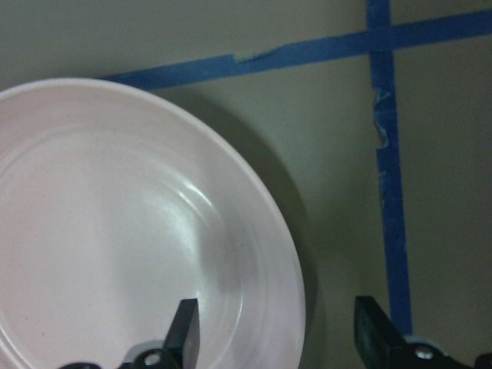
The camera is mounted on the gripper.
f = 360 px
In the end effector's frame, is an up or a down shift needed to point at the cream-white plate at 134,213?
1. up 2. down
1
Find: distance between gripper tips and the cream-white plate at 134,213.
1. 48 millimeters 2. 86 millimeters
2
